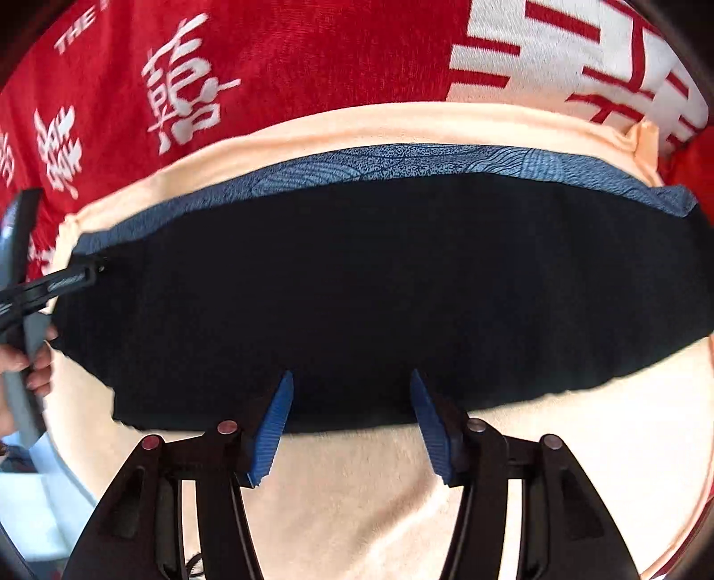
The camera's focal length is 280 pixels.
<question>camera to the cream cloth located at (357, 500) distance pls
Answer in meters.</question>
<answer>It's about 0.11 m away.</answer>
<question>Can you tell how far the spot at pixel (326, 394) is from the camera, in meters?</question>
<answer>The spot at pixel (326, 394) sits about 0.13 m away.</answer>
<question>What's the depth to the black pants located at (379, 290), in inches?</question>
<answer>6 in or so.</answer>
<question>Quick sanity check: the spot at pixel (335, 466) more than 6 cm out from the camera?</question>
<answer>Yes</answer>
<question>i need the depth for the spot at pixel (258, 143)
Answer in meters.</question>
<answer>I'd say 0.20 m.</answer>
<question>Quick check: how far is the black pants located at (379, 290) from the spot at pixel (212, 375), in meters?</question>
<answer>Looks like 0.11 m.</answer>
